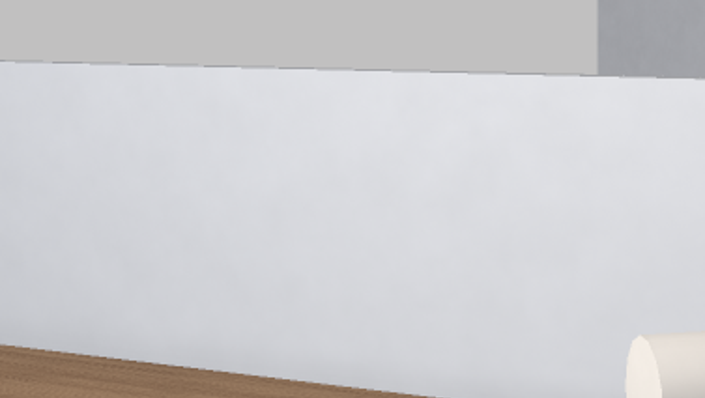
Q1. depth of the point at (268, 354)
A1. Approx. 2.04 m

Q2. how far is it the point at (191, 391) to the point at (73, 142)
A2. Approx. 0.34 m

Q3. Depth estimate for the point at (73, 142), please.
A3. Approx. 2.14 m

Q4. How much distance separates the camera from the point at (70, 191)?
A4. Approx. 2.16 m

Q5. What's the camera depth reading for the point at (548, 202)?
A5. Approx. 1.83 m

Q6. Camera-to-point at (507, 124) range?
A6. Approx. 1.85 m

